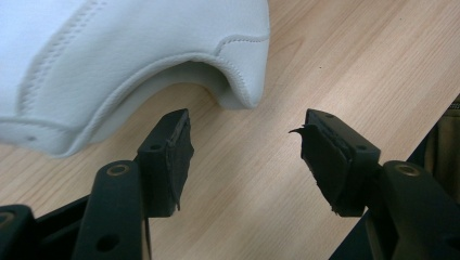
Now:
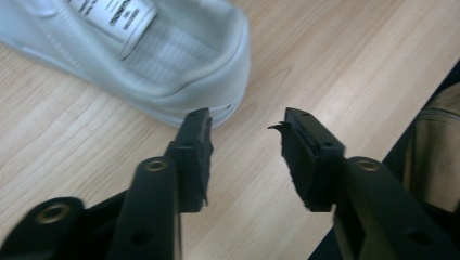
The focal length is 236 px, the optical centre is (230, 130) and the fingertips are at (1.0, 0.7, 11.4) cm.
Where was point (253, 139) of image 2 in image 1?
[254, 127]
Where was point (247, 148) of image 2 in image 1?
[247, 139]
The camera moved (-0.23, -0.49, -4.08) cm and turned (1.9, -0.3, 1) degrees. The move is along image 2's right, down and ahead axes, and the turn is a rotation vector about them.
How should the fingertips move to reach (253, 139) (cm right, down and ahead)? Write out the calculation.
Same point in image 1: (254, 127)
Lens distortion: small
Corrected for the turn = (254, 127) rotated by (-1.9, 0.3, -1) degrees = (255, 134)
Shift in y = 134 - 139 = -5 px, too small to triangulate
Depth ≈ 21.0 cm
Right of the camera = (x - centre x) × depth / focal length = (253 - 230) × 21.0 / 236 = 2.0 cm
Down from the camera = (y - centre y) × depth / focal length = (139 - 130) × 21.0 / 236 = 0.8 cm
From the fingertips = (right, down, depth) - fingertips = (2.0, 0.8, 21.0) - (1.0, 0.7, 11.4) = (1.0, 0.1, 9.6) cm
Between the fingers? no
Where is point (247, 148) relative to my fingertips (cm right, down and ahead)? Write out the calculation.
Same point in image 1: (247, 139)
Lens distortion: small
Corrected for the turn = (247, 139) rotated by (-1.9, 0.3, -1) degrees = (248, 147)
Shift in x = 248 - 247 = 1 px, too small to triangulate
Depth ≈ 20.9 cm
Right of the camera = (x - centre x) × depth / focal length = (247 - 230) × 20.9 / 236 = 1.5 cm
Down from the camera = (y - centre y) × depth / focal length = (148 - 130) × 20.9 / 236 = 1.6 cm
From the fingertips = (right, down, depth) - fingertips = (1.5, 1.6, 20.9) - (1.0, 0.7, 11.4) = (0.5, 0.9, 9.5) cm
Between the fingers? no
